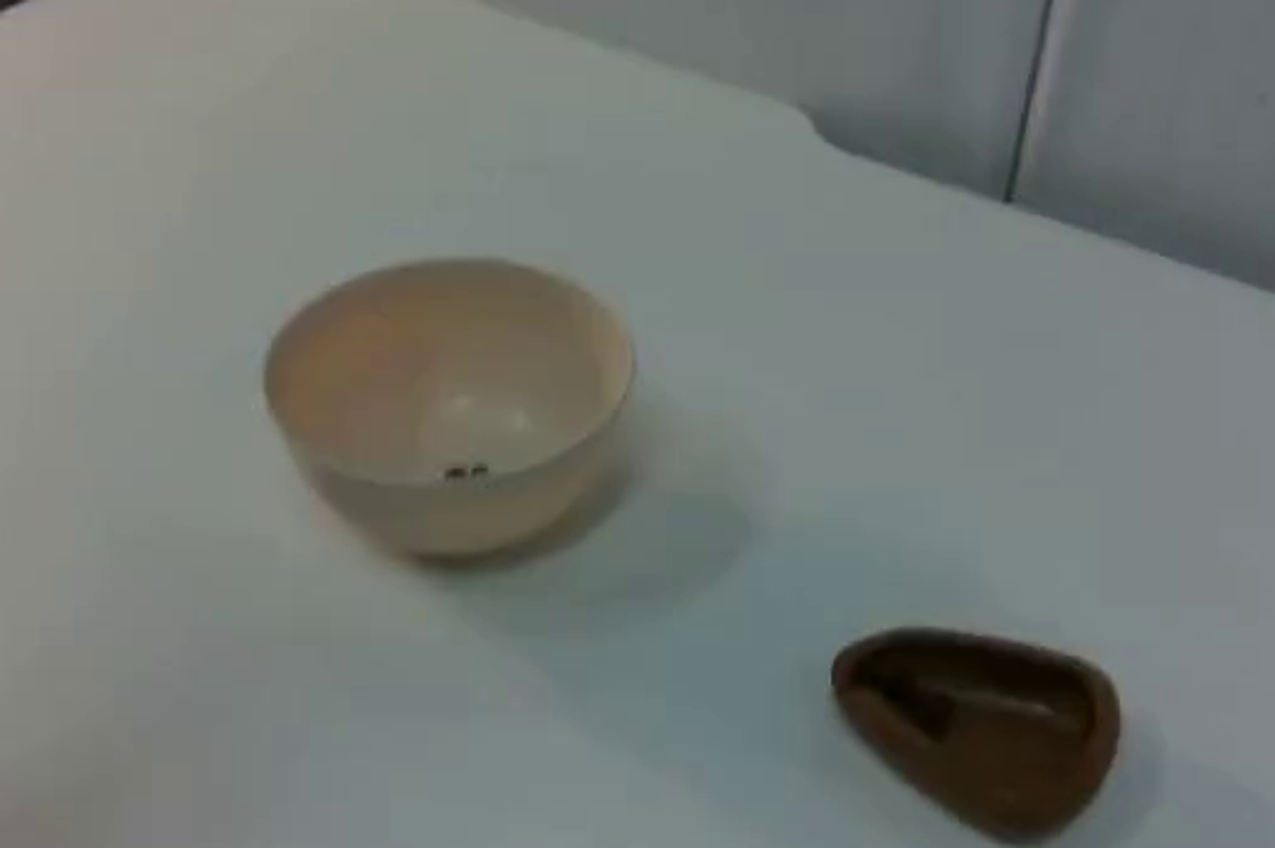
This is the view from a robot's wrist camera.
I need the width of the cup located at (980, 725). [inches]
Around 3.6 in
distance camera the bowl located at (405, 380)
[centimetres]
Around 64.5 cm
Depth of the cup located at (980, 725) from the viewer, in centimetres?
Around 52.1 cm
